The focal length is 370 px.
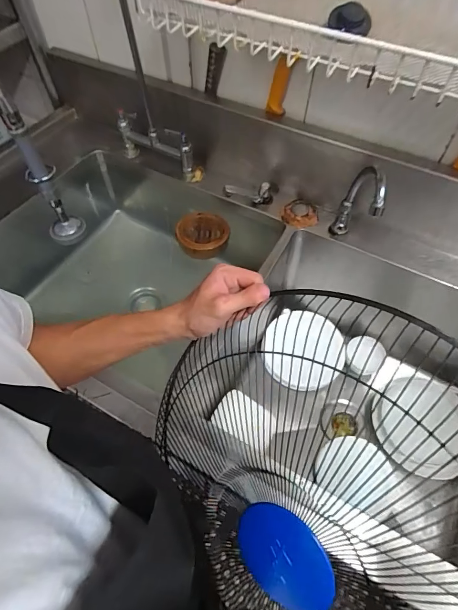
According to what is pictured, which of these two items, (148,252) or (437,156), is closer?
(437,156)

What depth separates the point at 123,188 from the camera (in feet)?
3.78

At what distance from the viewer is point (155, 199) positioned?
1130mm

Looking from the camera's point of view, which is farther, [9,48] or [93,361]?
[9,48]

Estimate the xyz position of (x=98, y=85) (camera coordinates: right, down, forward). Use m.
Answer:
(-0.357, -0.605, 0.996)

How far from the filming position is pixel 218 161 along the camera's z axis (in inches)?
39.08

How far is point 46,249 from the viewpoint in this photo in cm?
114.1

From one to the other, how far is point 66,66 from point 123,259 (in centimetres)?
55.2

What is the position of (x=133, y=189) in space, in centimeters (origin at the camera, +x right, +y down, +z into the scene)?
(-29.7, -36.1, 113.8)

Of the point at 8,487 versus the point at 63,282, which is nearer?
the point at 8,487

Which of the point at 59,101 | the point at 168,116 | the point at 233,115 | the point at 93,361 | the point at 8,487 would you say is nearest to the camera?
the point at 8,487

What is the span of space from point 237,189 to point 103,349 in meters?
0.59

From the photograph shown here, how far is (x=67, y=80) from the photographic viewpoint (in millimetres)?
1037

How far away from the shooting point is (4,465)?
211 mm

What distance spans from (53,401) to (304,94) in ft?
2.58

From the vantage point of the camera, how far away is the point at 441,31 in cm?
48.0

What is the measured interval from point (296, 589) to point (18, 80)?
1.42 m

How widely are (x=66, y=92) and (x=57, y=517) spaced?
1193mm

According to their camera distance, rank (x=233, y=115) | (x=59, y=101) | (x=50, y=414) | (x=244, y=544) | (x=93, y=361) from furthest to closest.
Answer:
(x=59, y=101) → (x=233, y=115) → (x=93, y=361) → (x=244, y=544) → (x=50, y=414)

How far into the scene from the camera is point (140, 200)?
1162 millimetres

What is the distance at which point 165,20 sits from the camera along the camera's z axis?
481mm

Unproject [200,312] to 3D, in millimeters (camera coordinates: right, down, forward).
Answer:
(-32, 7, 414)

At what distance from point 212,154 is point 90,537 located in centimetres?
92.3
